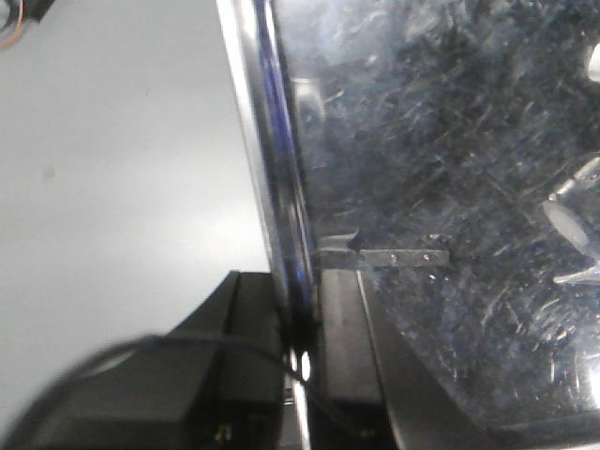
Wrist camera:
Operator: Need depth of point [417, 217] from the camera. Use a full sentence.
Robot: The camera is separated from point [417, 217] by 15.6cm.
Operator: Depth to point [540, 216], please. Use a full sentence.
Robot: Relative to the camera, point [540, 216] sits at a depth of 16.0cm.
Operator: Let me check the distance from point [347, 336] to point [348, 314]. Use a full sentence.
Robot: Point [348, 314] lies at a distance from point [347, 336] of about 0.8cm.
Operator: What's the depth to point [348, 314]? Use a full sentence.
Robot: Along the camera's viewing axis, point [348, 314] is 9.8cm out.
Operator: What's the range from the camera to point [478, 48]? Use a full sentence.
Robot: From where the picture was taken, point [478, 48] is about 14.7cm away.
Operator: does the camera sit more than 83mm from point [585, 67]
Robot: yes
